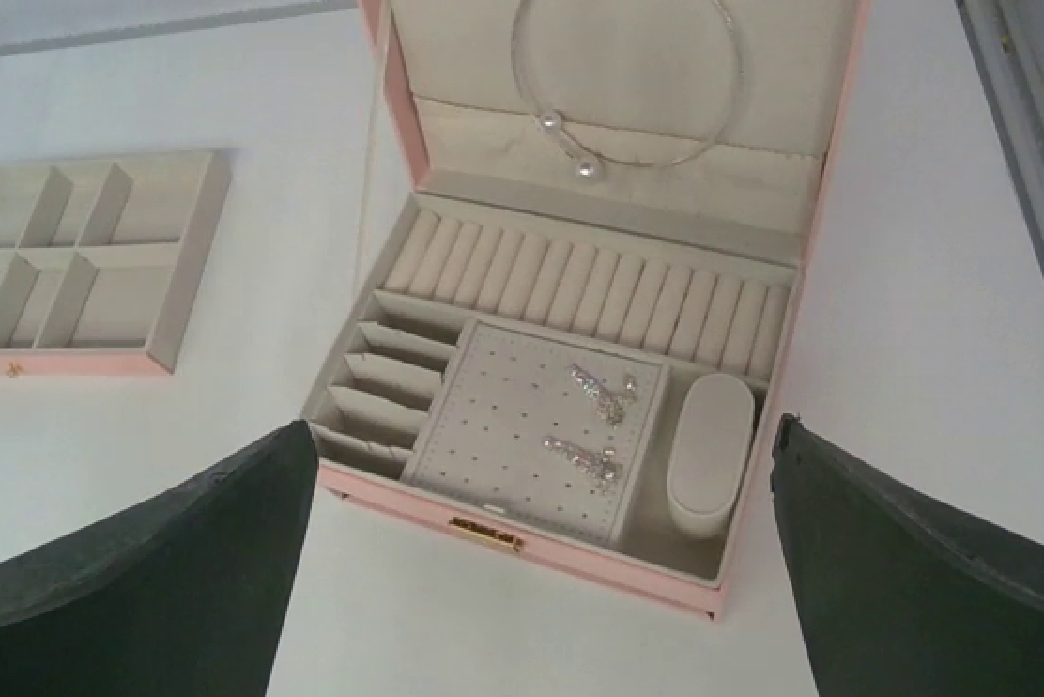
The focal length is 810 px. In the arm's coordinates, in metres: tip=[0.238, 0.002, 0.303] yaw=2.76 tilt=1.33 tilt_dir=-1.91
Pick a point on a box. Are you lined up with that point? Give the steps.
Box: at (393, 64)
Spot straight below the gripper: (645, 619)
Error right in the image ≈ -0.107 m
Error up in the image ≈ 0.261 m
Image right, in the arm's axes = (cos(yaw), sin(yaw)) = (cos(2.76), sin(2.76)) = (-0.928, 0.372)
Image up, in the arm's axes = (-sin(yaw), cos(yaw)) = (-0.372, -0.928)
Move = error right × image right + error up × image up = -0.107 × (-0.928, 0.372) + 0.261 × (-0.372, -0.928) = (0.002, -0.282) m
Goal = tip + move = (0.238, 0.002) + (0.002, -0.282) = (0.240, -0.280) m
Length of the move = √(0.002² + (-0.282)²) = 0.282 m
Lined up (within 0.02 m)? 0.282 ≥ 0.02, so no
